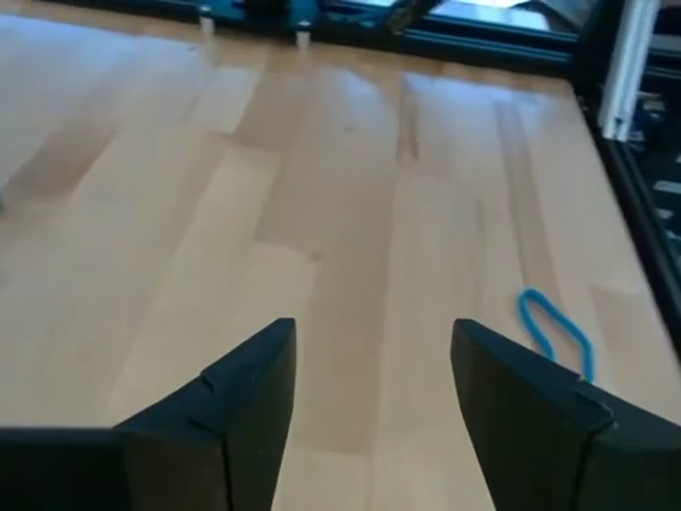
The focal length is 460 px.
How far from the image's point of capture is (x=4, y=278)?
0.909 ft

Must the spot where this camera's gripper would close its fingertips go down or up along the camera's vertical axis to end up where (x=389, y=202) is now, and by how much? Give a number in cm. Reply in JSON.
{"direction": "up", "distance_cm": 6.1}

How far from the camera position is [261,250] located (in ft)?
1.03

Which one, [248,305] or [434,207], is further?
[434,207]

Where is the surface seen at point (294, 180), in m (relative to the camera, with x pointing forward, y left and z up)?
(0.361, 0.036, 0.059)

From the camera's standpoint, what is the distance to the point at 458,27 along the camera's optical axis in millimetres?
532

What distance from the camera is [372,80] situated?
474 millimetres

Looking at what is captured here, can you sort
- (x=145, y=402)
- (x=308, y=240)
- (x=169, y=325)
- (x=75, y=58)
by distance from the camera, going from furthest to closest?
(x=75, y=58) → (x=308, y=240) → (x=169, y=325) → (x=145, y=402)

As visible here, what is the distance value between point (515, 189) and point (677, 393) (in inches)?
7.22

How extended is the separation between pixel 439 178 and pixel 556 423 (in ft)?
1.09

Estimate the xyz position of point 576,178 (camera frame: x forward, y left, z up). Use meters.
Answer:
(0.402, -0.205, 0.067)

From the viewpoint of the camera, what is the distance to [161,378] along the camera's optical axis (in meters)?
0.25

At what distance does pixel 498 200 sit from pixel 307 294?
18.1 centimetres

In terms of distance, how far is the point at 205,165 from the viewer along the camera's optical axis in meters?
0.36

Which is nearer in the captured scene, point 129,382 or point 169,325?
point 129,382

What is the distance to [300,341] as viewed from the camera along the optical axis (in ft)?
0.89

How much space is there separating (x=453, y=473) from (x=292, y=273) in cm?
15.0

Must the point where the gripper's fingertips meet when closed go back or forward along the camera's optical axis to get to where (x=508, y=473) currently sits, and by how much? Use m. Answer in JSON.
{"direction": "back", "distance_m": 0.030}

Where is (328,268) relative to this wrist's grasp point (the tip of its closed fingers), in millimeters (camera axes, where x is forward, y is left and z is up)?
(199, 16, 11)

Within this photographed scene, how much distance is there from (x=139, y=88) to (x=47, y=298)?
0.24 metres

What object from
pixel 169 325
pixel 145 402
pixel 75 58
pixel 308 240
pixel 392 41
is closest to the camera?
pixel 145 402

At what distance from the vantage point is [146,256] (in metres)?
0.30

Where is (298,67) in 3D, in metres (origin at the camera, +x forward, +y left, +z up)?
(0.476, 0.043, 0.195)

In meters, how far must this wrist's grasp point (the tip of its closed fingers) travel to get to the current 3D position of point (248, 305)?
0.19

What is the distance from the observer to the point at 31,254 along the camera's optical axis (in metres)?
0.29

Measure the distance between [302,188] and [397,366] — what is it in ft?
0.53

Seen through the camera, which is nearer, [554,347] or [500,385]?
[500,385]
